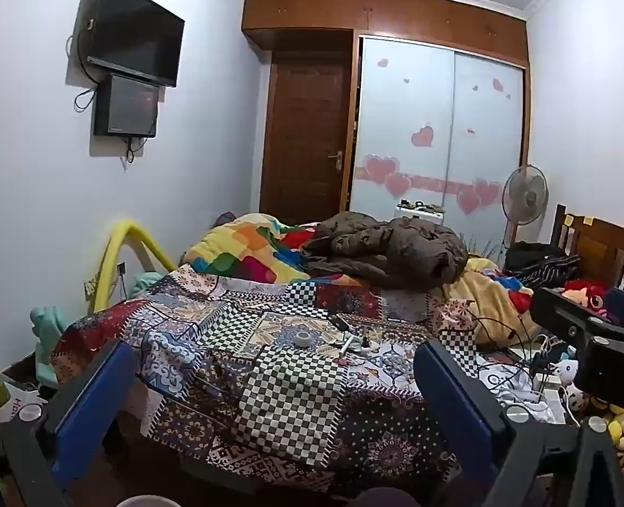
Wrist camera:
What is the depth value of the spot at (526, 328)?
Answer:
Roughly 96.4 cm.
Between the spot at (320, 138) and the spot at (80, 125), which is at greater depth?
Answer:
The spot at (320, 138) is further away.
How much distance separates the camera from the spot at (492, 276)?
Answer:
The camera is 121.6 cm from the spot at (492, 276).
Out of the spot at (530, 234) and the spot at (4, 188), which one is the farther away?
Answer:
the spot at (530, 234)
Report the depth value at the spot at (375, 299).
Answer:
About 102.7 cm from the camera.
